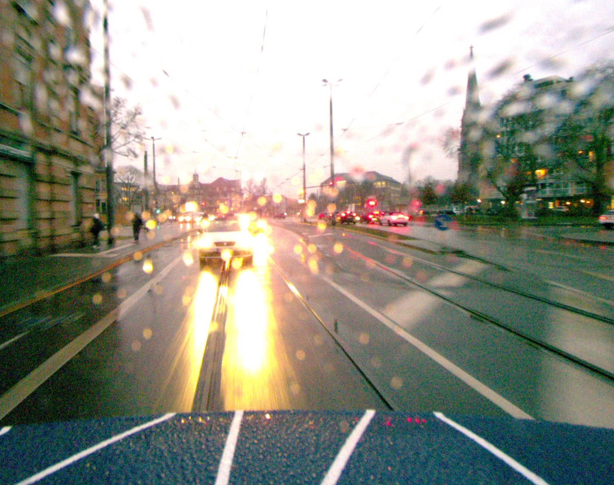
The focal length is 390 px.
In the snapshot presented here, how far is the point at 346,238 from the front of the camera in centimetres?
2259

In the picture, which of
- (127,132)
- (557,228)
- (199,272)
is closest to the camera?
(199,272)

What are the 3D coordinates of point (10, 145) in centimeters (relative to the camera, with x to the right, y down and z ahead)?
(-891, -289, 1016)

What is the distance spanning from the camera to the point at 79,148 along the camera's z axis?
1530cm

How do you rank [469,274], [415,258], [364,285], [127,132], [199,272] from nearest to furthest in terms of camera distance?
[364,285] < [469,274] < [199,272] < [415,258] < [127,132]

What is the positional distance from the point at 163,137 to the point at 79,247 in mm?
47776

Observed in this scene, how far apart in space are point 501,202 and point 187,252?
83.6 m

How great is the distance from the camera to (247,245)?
12.9 m

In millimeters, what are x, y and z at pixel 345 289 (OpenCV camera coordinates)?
(713, 966, 8499)

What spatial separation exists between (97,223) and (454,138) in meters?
71.1

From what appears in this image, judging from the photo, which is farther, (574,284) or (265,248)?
(265,248)

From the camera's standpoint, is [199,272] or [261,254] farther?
[261,254]

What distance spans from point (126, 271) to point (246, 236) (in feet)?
13.1

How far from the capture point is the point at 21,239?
11.3 m

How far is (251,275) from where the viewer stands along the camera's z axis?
1033cm

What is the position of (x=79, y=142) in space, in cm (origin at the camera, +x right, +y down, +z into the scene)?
(-998, -436, 1527)

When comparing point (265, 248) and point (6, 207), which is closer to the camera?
point (6, 207)

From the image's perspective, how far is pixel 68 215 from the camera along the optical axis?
562 inches

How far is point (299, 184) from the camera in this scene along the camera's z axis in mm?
65211

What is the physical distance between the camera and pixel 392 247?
1737 cm

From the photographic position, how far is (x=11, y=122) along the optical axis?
10565 mm

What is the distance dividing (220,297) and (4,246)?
7.77m

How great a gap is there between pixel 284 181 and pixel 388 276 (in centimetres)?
4498
